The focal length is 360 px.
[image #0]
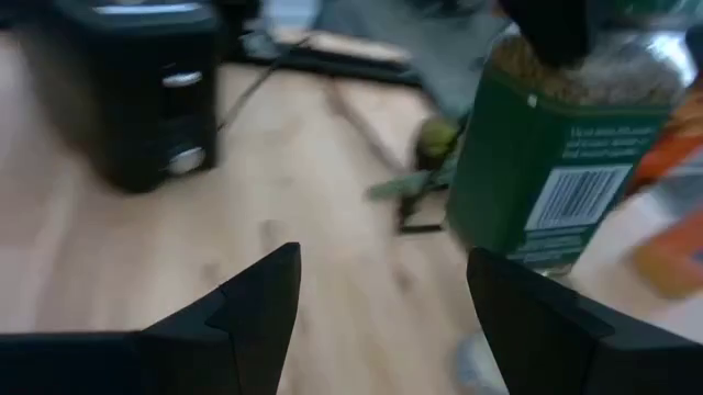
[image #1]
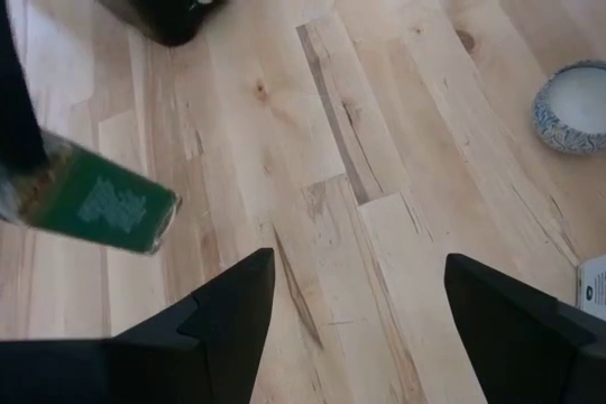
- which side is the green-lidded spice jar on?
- Left.
